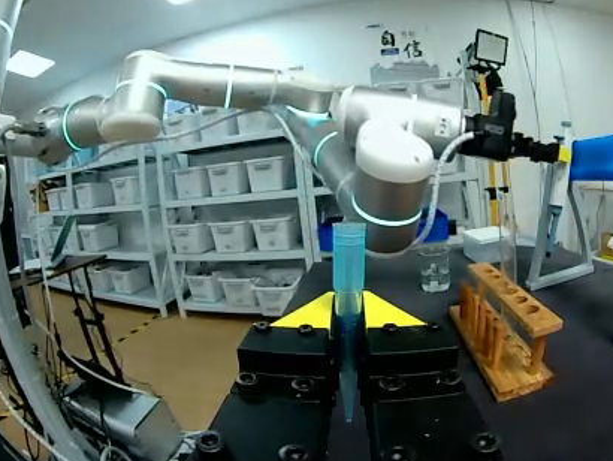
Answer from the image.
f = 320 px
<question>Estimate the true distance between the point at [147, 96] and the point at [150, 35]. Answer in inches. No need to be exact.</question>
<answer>114</answer>
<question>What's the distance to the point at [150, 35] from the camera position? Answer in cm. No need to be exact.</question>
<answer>249</answer>
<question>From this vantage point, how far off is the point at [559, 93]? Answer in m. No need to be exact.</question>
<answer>2.01</answer>
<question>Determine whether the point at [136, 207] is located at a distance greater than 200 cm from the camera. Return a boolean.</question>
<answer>true</answer>
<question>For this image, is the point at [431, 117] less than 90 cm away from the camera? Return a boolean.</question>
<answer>true</answer>
